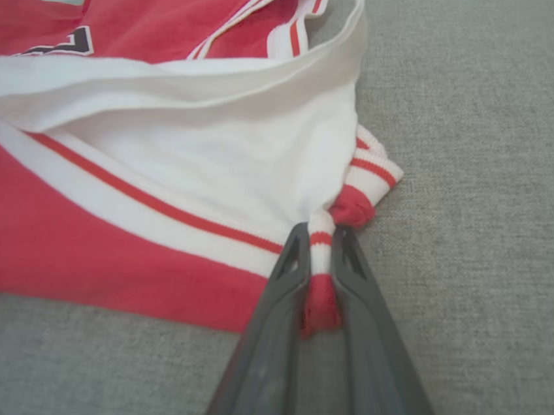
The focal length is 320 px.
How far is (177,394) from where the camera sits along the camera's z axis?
0.082m

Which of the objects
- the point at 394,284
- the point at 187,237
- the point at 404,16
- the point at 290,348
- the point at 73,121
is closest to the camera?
the point at 290,348

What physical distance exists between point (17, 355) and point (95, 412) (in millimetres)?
32

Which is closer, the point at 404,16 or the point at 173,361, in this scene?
the point at 173,361

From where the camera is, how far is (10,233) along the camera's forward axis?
124 millimetres

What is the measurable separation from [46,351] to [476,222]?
13.1cm

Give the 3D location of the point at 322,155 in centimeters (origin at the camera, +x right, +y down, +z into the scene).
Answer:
(1.6, -1.9, 11.5)

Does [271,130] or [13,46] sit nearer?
[271,130]

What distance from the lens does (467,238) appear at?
0.088 m

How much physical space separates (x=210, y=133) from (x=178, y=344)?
7.8cm

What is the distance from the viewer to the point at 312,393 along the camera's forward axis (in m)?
0.076

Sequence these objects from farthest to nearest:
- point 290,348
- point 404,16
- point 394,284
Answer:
point 404,16
point 394,284
point 290,348

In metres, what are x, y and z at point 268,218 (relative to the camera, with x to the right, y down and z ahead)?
(-0.003, 0.004, 0.108)

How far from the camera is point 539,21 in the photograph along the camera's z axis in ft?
0.498

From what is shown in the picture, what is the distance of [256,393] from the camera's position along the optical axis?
0.186ft

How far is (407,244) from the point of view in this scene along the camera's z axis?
0.092 meters

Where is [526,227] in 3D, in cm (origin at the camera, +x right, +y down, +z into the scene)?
(7.6, 0.6, 8.6)

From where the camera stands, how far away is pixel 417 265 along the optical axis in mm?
87

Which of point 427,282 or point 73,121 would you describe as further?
point 73,121

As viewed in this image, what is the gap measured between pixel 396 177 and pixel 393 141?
2.0 cm

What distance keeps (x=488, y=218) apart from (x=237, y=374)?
0.084 meters

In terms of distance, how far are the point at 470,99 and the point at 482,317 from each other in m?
0.091

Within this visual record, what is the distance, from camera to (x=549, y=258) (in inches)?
3.12
